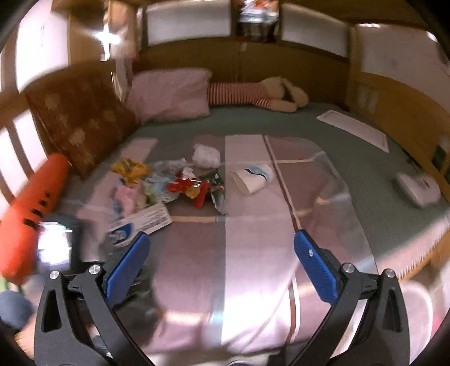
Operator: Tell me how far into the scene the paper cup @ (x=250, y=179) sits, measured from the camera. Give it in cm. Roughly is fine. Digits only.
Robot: 40
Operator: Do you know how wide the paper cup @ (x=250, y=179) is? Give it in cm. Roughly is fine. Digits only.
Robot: 10
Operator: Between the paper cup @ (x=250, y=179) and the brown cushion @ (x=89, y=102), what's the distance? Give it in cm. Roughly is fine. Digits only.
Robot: 70
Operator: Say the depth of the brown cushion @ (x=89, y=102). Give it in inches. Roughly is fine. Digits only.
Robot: 20
